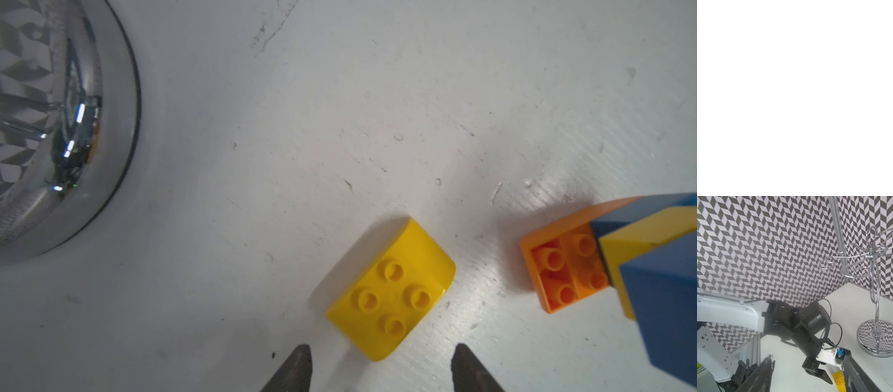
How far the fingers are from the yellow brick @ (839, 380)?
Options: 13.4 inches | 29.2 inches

13.4 inches

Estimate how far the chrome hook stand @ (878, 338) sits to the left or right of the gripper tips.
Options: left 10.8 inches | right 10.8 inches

right 10.8 inches

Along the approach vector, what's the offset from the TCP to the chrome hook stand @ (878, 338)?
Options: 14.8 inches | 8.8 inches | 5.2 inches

8.8 inches

